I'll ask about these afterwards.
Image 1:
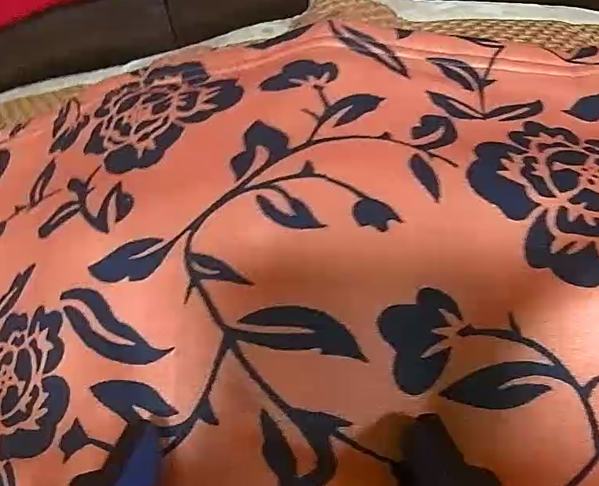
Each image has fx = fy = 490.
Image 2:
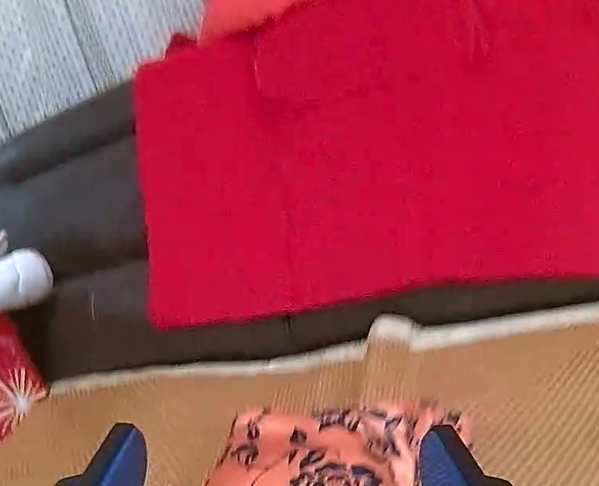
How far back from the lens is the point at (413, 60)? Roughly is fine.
Around 73 centimeters.

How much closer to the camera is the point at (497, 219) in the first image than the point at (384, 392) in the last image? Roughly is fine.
39 centimeters.

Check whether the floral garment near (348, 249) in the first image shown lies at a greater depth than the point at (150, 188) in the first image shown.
No.

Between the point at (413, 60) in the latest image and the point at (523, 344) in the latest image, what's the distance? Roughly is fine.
Around 46 centimeters.

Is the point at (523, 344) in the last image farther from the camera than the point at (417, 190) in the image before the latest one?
Yes.

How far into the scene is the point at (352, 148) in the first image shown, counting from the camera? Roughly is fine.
Around 15 centimeters.

